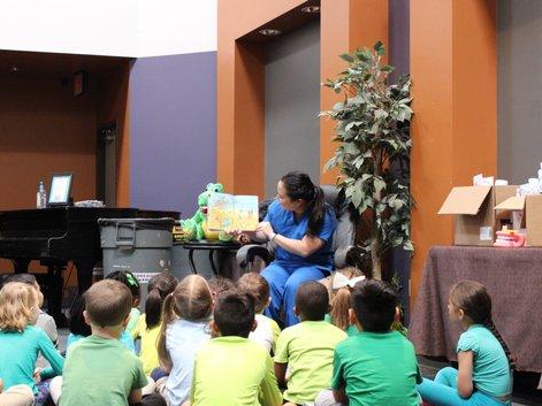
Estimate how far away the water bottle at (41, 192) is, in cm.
777.1
